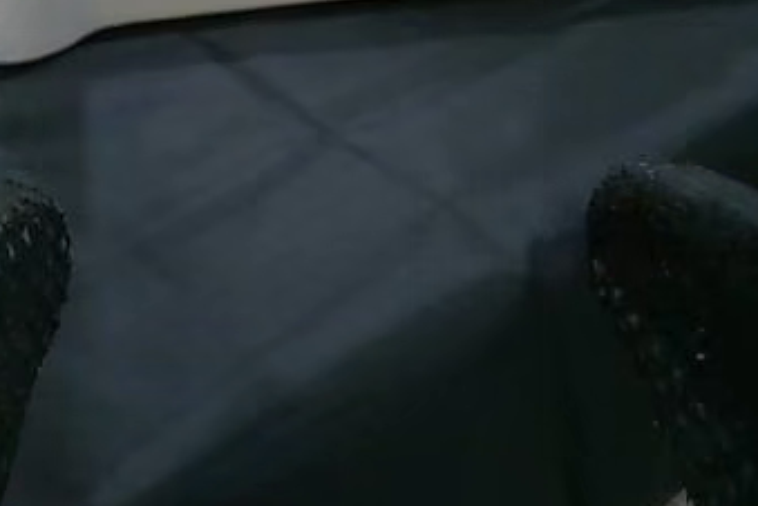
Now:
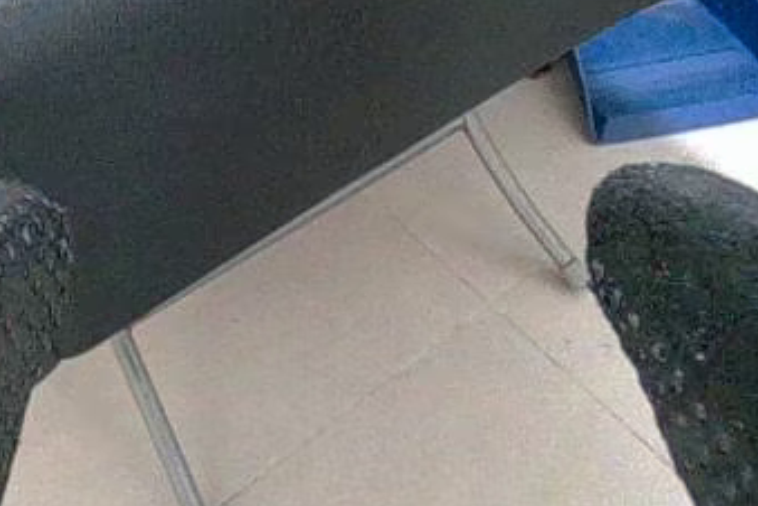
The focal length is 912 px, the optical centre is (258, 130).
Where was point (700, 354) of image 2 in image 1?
on the gripper
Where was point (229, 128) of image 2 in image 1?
hidden
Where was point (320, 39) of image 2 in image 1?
out of view
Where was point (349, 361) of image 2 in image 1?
out of view
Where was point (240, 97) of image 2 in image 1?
out of view
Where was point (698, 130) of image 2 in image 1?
out of view
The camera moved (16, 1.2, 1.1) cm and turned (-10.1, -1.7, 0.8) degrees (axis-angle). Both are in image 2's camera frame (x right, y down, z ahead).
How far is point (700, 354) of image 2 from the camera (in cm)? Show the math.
In image 1: it moves with the camera, so can't triangulate
Estimated depth ≈ 8.0 cm
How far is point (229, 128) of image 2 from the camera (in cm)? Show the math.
In image 1: hidden, so can't triangulate
Estimated depth ≈ 25.7 cm
